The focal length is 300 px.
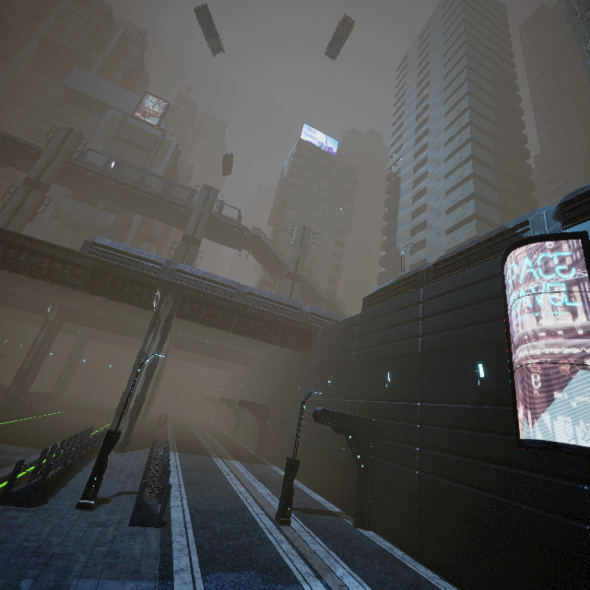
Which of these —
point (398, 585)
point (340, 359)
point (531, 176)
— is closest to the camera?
point (398, 585)

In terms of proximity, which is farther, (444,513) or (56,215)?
(56,215)

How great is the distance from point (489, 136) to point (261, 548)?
5062cm

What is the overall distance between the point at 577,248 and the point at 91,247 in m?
27.3

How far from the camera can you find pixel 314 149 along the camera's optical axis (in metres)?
69.7

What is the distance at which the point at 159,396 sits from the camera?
71812mm

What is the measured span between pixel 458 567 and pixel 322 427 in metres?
11.4

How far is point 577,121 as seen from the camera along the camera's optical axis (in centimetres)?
6125

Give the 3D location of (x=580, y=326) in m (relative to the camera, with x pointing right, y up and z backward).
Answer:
(8.70, -0.97, -9.00)

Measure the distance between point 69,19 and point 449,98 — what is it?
80.2m

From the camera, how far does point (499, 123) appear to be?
136 feet

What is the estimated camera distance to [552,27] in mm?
73562

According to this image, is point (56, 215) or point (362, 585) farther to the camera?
point (56, 215)

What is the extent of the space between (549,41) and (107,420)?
390 feet

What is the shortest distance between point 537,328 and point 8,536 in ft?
55.2

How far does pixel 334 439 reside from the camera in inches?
754

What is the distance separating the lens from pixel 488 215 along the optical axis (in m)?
33.7

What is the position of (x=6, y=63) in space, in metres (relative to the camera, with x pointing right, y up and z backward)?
(-58.35, 46.96, -59.75)

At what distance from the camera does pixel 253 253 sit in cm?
4591

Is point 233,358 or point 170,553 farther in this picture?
point 233,358

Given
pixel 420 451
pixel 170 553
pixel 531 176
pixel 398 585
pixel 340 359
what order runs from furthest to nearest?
pixel 531 176 > pixel 340 359 > pixel 420 451 > pixel 398 585 > pixel 170 553

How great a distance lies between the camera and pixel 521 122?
44500 mm

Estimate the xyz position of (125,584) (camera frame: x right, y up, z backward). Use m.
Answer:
(-3.92, -6.72, -6.84)
